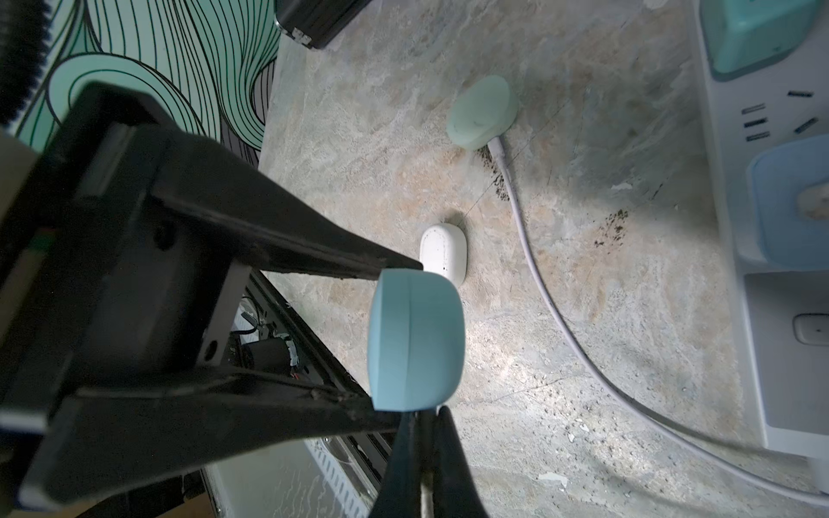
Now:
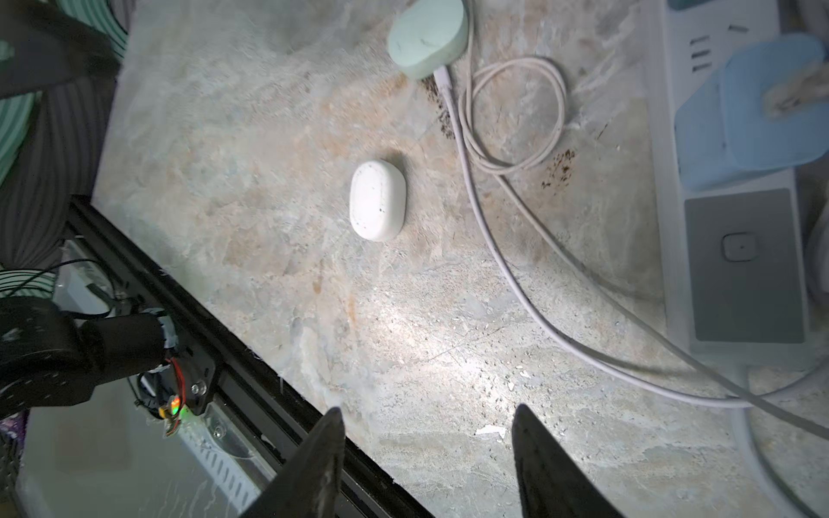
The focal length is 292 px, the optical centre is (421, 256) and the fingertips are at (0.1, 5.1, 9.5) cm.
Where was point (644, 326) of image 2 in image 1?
[717, 395]
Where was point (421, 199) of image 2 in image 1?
[480, 254]
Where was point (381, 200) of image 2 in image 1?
[444, 260]
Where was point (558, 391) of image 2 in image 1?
[621, 451]
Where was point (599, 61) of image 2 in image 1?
[650, 121]
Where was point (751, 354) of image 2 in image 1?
out of view
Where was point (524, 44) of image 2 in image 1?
[571, 111]
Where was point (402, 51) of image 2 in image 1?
[458, 132]
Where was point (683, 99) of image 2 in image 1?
[736, 170]
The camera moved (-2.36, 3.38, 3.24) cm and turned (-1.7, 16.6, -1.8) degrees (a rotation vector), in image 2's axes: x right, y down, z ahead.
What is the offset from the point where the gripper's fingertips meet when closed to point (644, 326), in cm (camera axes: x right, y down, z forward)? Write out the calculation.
Match in image 1: (717, 395)
Lens distortion: small
Corrected for the turn = (717, 395) rotated by (1.7, -16.6, 1.8) degrees = (576, 365)
Disparity in x = 576 - 644 = -68 px
Pixels from centre = 576 - 421 = 155 px
Depth = (focal length * move right - pixels from centre * move ahead) / disparity = (292 * (-2.36) - 155 * 3.24) / (-68) = (-689.12 - 502.2) / (-68) = -1191.32 / (-68) = 17.5 cm
Right of the camera ≈ 13.4 cm
Down from the camera ≈ 3.9 cm
From the fingertips = (right, down, depth) - fingertips = (13.4, 3.9, 17.5) - (0.1, 5.1, 9.5) = (13.3, -1.2, 8.0) cm
Between the fingers? no
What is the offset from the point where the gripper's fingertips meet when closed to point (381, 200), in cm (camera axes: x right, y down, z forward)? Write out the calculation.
Match in image 1: (444, 260)
Lens distortion: small, but non-square pixels can throw off triangulation
Depth ≈ 21.7 cm
Right of the camera ≈ -3.0 cm
Down from the camera ≈ -3.9 cm
From the fingertips = (right, down, depth) - fingertips = (-3.0, -3.9, 21.7) - (0.1, 5.1, 9.5) = (-3.1, -9.0, 12.2) cm
Between the fingers? no
